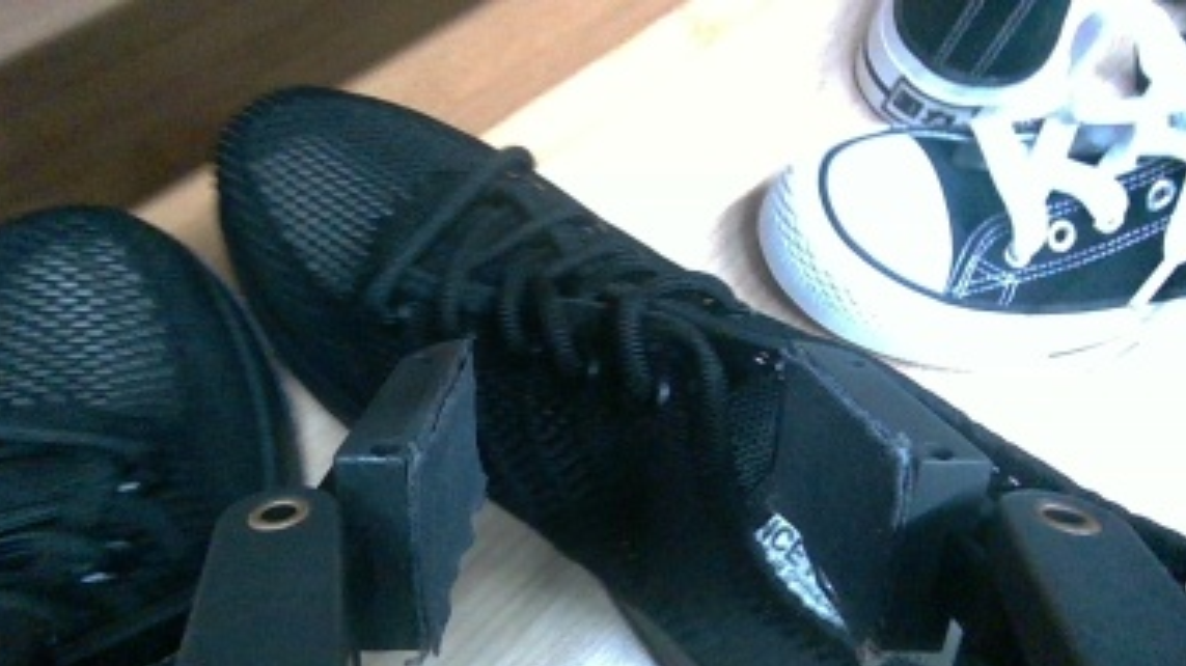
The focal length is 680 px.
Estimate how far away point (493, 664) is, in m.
0.202
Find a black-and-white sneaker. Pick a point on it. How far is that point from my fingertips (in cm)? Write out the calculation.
Where the fingertips would meet: pixel (624, 418), depth ≈ 11.4 cm
Black-and-white sneaker: pixel (975, 247), depth ≈ 21.9 cm
Forward = object depth − fingertip depth = 21.9 − 11.4 = 10.5 cm
Right of the fingertips ≈ 12.4 cm
Down from the fingertips ≈ -4.9 cm
Total distance = √(forward² + right² + down²) = √(10.5² + 12.4² + (-4.9)²) = 17.0 cm
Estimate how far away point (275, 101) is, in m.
0.207
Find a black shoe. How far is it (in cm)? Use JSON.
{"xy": [98, 412], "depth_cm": 16.3}
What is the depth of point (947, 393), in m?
0.240
